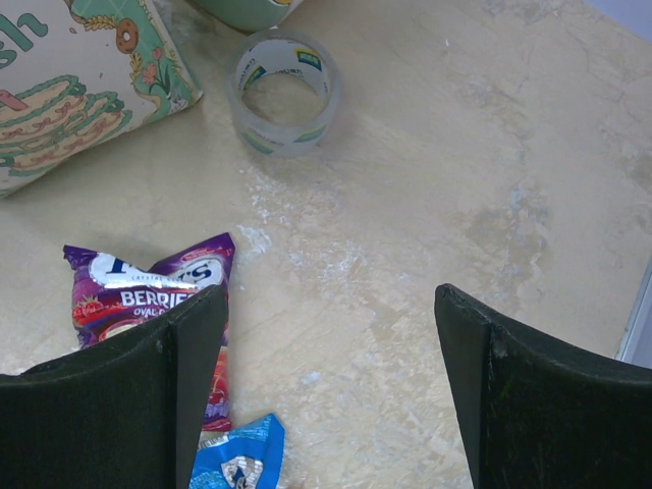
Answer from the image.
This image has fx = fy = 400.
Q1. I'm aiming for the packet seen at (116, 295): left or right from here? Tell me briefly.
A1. Hmm, left.

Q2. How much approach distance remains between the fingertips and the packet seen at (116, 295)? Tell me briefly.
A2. Still 6.5 centimetres.

